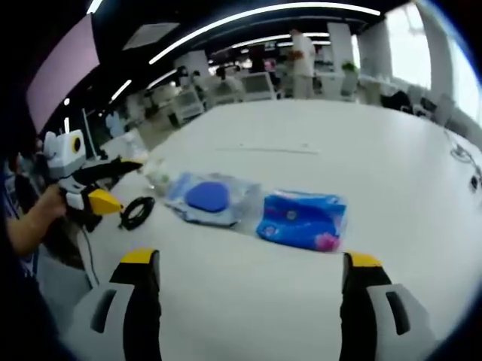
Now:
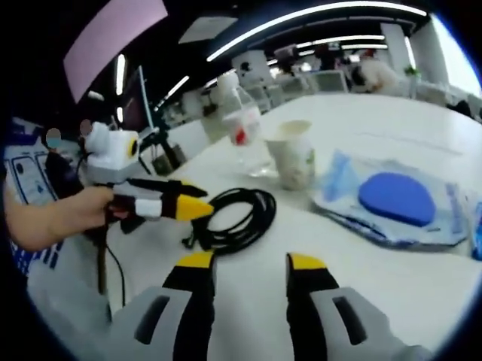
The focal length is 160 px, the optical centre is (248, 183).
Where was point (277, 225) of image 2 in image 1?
[152, 212]
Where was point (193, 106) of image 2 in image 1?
[136, 109]
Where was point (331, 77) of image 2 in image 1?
[258, 80]
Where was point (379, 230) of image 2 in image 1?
[186, 214]
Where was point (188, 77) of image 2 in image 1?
[131, 80]
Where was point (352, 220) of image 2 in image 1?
[176, 209]
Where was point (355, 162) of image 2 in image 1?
[193, 176]
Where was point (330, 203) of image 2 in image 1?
[171, 201]
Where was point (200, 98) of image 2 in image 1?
[143, 100]
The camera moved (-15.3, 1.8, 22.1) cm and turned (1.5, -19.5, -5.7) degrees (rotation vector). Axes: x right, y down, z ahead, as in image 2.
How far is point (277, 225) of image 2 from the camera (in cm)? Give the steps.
Same point in image 1: (152, 212)
Lens distortion: too large to triangulate
Depth: about 17.9 cm
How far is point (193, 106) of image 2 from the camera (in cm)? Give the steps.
Same point in image 1: (136, 109)
Lens distortion: too large to triangulate
Depth: about 462.3 cm
